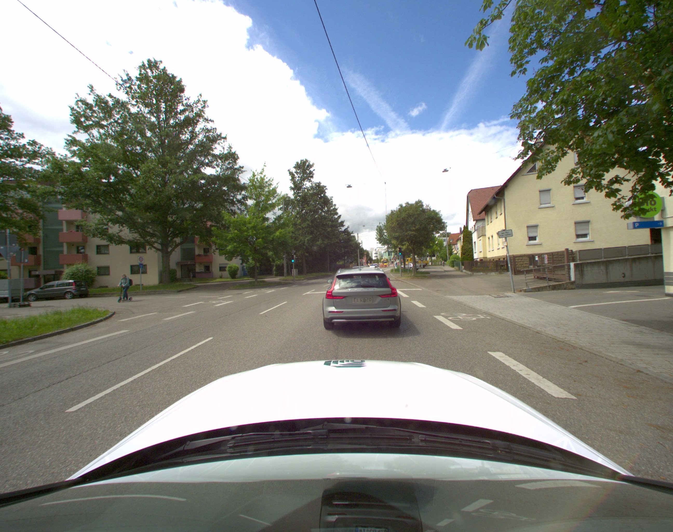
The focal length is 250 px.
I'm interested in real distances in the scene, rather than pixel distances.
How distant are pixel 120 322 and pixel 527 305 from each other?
46.6ft

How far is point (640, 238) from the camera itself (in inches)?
756

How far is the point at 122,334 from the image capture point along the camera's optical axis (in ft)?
22.8

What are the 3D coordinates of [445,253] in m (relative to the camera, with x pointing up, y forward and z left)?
(3.02, 71.79, -29.83)

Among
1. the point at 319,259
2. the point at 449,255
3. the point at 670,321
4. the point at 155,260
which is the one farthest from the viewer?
the point at 449,255

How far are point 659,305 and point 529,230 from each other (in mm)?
16325

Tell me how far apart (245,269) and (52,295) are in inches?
969

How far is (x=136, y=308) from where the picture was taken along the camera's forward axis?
12.3 metres

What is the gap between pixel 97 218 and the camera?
32289 millimetres

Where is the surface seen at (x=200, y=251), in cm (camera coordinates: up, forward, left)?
(212, 4059, 2262)

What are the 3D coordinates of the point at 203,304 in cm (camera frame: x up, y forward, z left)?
(-200, 1271, 695)

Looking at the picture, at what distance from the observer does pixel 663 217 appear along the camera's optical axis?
942cm

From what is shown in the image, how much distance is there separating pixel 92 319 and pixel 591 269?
2144 centimetres

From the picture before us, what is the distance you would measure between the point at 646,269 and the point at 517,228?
31.5 feet

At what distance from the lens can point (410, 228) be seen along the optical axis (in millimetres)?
22898

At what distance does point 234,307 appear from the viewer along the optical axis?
11063 mm

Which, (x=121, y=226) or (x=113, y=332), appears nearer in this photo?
(x=113, y=332)

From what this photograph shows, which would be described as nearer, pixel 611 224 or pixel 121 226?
pixel 611 224

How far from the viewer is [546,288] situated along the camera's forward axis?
11768mm

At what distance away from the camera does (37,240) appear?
30.7m

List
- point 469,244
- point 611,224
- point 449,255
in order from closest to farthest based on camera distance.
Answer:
point 611,224, point 469,244, point 449,255

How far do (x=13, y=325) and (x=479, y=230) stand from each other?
130ft

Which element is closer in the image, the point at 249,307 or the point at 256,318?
the point at 256,318
